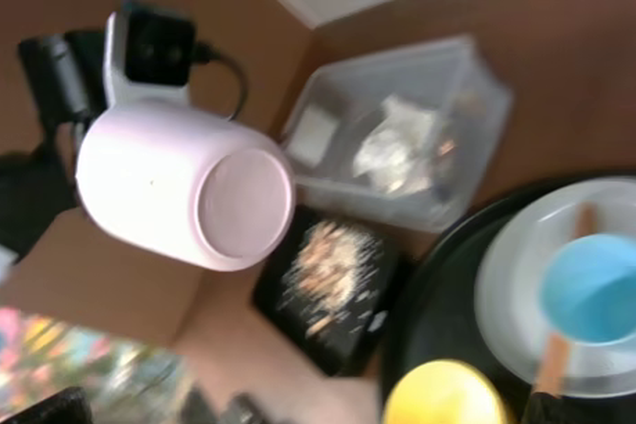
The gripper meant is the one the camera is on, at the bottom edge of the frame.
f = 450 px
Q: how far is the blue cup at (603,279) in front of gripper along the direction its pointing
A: 20.2 centimetres
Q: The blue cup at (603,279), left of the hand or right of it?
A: right
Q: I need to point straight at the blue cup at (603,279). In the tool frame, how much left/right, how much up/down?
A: right: 20.5 centimetres, down: 7.7 centimetres
